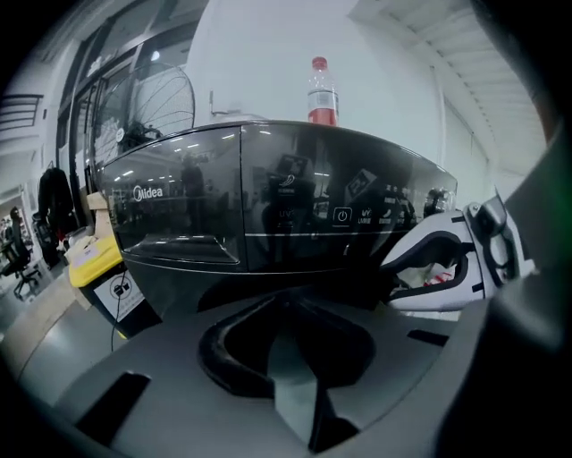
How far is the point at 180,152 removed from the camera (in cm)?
10.4

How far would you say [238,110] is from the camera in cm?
61.0

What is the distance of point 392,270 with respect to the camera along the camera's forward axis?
0.12m

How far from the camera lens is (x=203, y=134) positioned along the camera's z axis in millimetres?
101

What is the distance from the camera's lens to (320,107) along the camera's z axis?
8.11 inches

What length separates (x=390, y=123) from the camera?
2.187 feet

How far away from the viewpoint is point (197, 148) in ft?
0.34
